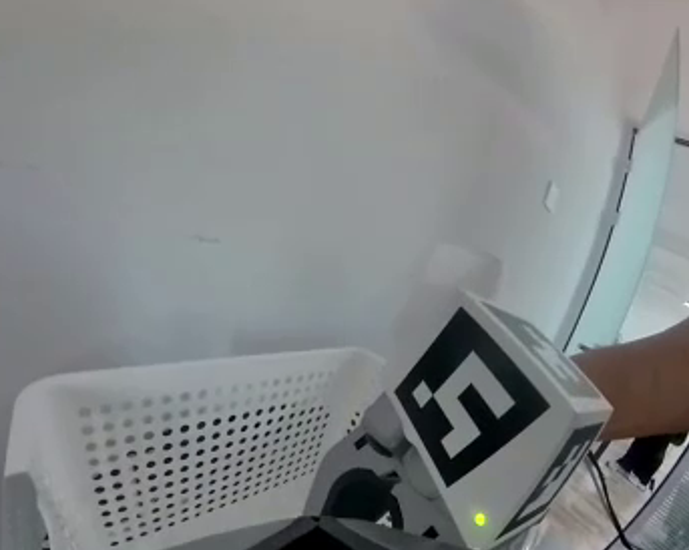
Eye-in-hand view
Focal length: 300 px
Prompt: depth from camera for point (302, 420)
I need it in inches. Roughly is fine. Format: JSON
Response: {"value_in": 13}

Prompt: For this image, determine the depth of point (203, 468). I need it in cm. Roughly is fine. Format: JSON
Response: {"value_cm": 23}

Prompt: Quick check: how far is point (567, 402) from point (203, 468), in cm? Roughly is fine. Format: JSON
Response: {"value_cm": 30}

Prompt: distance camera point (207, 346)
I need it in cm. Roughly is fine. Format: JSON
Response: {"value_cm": 45}

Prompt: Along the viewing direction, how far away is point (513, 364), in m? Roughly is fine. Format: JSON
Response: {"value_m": 0.09}

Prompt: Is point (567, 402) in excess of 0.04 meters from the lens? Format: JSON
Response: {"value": true}

